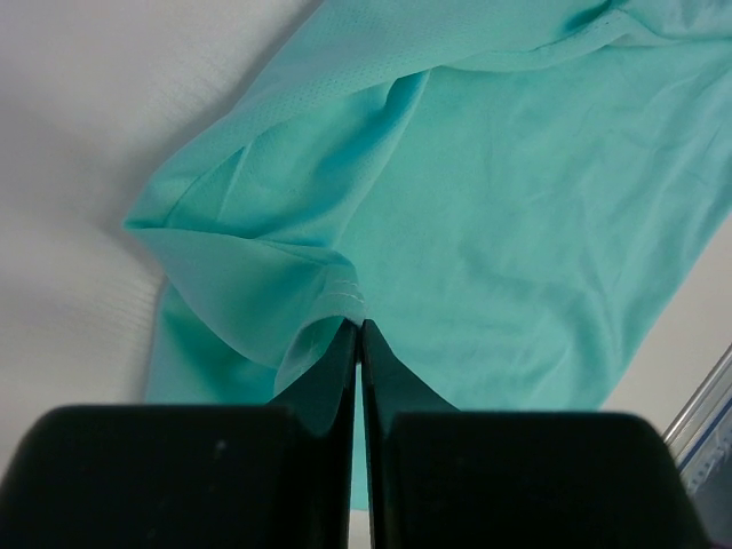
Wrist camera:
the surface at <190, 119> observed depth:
16 cm
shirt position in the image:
<515, 207>
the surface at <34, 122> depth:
14 cm
